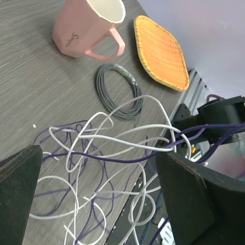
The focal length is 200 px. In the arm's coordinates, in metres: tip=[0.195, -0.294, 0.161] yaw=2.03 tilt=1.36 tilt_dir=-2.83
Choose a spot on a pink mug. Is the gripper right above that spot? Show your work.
Pink mug: pixel (87, 28)
Going straight down, the gripper lands at: (31, 180)
Error right in the picture ≈ 0.022 m
Error up in the picture ≈ 0.201 m
Picture right, in the arm's axes = (cos(yaw), sin(yaw)) = (cos(2.03), sin(2.03)) = (-0.443, 0.896)
Picture up, in the arm's axes = (-sin(yaw), cos(yaw)) = (-0.896, -0.443)
Move = error right * picture right + error up * picture up = 0.022 * (-0.443, 0.896) + 0.201 * (-0.896, -0.443) = (-0.190, -0.069) m
Goal = tip + move = (0.195, -0.294) + (-0.190, -0.069) = (0.005, -0.363) m
Distance to move = sqrt((-0.190)^2 + (-0.069)^2) = 0.202 m
Lined up (within 0.02 m)? 0.202 >= 0.02, so no
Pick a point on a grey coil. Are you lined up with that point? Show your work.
Grey coil: pixel (117, 90)
Going straight down, the gripper lands at: (31, 180)
Error right in the picture ≈ 0.149 m
Error up in the picture ≈ 0.192 m
Picture right, in the arm's axes = (cos(yaw), sin(yaw)) = (cos(2.03), sin(2.03)) = (-0.443, 0.896)
Picture up, in the arm's axes = (-sin(yaw), cos(yaw)) = (-0.896, -0.443)
Move = error right * picture right + error up * picture up = 0.149 * (-0.443, 0.896) + 0.192 * (-0.896, -0.443) = (-0.238, 0.048) m
Goal = tip + move = (0.195, -0.294) + (-0.238, 0.048) = (-0.043, -0.246) m
Distance to move = sqrt((-0.238)^2 + 0.048^2) = 0.243 m
Lined up (within 0.02 m)? 0.243 >= 0.02, so no
